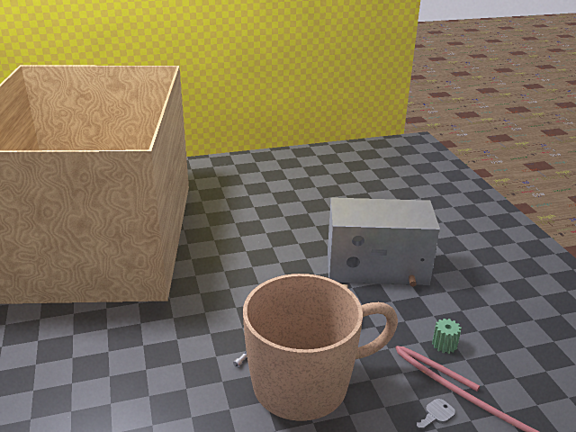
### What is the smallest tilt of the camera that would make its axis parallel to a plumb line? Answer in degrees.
58

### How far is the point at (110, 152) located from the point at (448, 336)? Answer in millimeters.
356

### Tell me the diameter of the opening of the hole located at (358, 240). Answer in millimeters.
13

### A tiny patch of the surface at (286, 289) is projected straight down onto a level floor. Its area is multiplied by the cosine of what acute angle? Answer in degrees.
88

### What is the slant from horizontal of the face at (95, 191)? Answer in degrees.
90

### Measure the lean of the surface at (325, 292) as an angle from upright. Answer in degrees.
2

